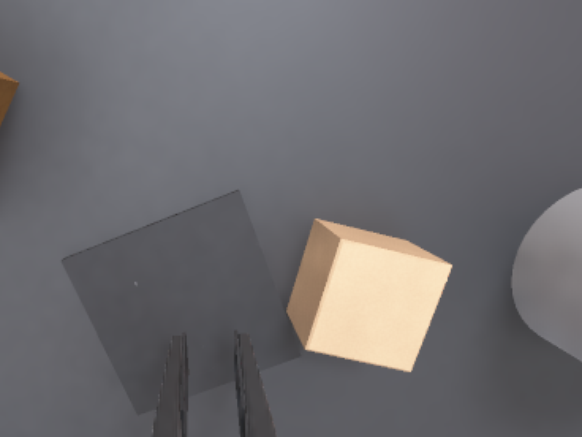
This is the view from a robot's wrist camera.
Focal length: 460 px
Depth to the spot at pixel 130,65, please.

0.152 meters

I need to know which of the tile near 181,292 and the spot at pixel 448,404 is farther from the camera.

The spot at pixel 448,404

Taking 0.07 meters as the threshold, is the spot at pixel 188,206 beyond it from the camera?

Yes

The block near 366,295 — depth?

0.147 meters

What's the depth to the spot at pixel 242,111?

0.162 meters

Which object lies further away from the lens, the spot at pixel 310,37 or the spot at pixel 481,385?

The spot at pixel 481,385

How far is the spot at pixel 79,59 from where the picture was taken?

0.148 meters

